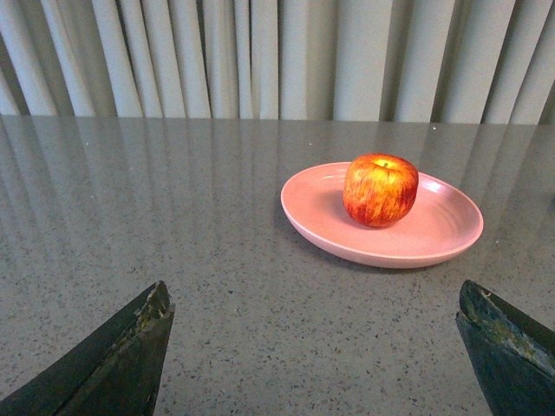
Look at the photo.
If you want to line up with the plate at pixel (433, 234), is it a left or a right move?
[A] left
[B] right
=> [B]
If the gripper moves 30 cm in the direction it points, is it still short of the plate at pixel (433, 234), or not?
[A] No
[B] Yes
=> [A]
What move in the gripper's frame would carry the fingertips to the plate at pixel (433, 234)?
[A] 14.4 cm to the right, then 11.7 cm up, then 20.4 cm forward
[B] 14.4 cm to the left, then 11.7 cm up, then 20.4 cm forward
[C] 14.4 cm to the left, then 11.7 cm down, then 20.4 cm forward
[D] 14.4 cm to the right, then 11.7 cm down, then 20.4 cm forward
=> [D]
